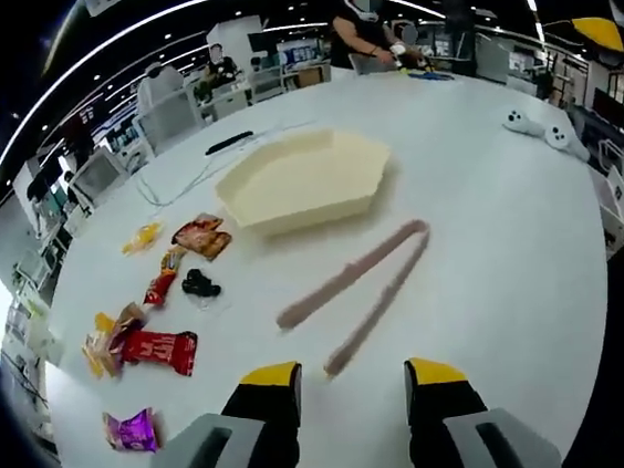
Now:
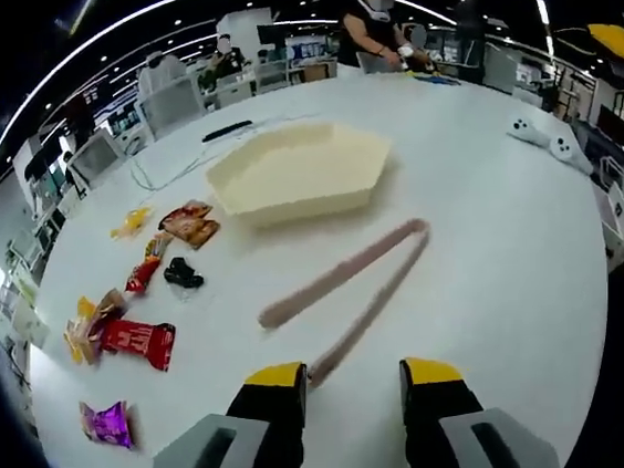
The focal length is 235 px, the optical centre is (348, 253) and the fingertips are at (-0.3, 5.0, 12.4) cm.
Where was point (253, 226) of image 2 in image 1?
[264, 235]
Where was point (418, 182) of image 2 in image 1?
[417, 184]
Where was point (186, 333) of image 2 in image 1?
[207, 340]
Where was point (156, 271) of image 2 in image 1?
[173, 283]
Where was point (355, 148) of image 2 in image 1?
[355, 155]
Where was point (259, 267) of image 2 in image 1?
[272, 273]
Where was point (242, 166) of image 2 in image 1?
[248, 178]
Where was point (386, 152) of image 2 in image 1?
[386, 158]
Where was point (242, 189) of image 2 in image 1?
[249, 201]
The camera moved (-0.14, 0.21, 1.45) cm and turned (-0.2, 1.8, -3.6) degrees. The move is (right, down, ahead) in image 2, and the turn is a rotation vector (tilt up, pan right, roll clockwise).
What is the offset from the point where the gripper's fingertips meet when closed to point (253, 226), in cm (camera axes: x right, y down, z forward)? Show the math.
Match in image 1: (264, 235)
Lens distortion: small
Corrected for the turn = (264, 235) rotated by (0.2, -1.8, 3.6) degrees = (257, 228)
Disparity in x = 257 − 253 = 4 px, too small to triangulate
Depth ≈ 19.0 cm
Right of the camera ≈ -8.1 cm
Down from the camera ≈ -2.4 cm
Offset = (right, down, depth) − fingertips = (-8.1, -2.4, 19.0) − (-0.3, 5.0, 12.4) = (-7.8, -7.4, 6.6) cm
Would closing now pinch that exact spot? no
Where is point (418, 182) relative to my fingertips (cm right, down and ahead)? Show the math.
Match in image 1: (417, 184)
Lens distortion: small
Corrected for the turn = (417, 184) rotated by (0.2, -1.8, 3.6) degrees = (413, 188)
Disparity in y = 188 − 182 = 6 px, too small to triangulate
Depth ≈ 24.2 cm
Right of the camera ≈ 7.8 cm
Down from the camera ≈ -7.9 cm
Offset = (right, down, depth) − fingertips = (7.8, -7.9, 24.2) − (-0.3, 5.0, 12.4) = (8.1, -12.9, 11.8) cm
Would closing now pinch that exact spot? no
